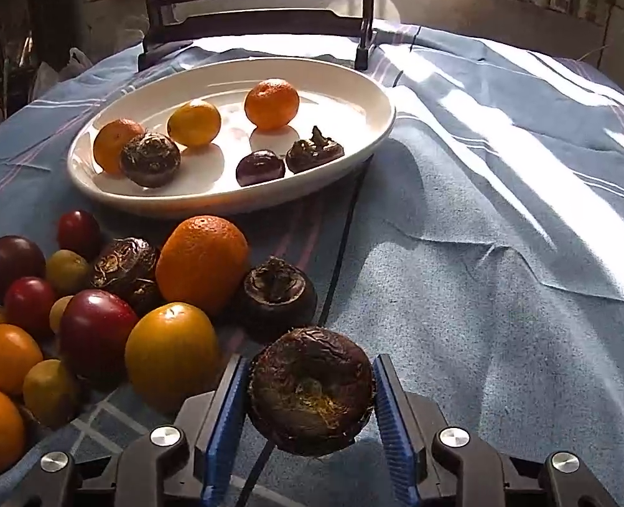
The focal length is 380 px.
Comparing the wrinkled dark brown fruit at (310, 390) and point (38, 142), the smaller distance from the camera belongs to the wrinkled dark brown fruit at (310, 390).
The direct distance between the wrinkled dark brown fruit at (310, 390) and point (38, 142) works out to 42.8 centimeters.
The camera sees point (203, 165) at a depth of 26.4 centimeters.
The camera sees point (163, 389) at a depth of 12.4 centimeters.
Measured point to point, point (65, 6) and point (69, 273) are 170.9 centimeters apart.
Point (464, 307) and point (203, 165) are 19.8 centimeters apart.
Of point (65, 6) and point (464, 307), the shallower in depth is point (464, 307).
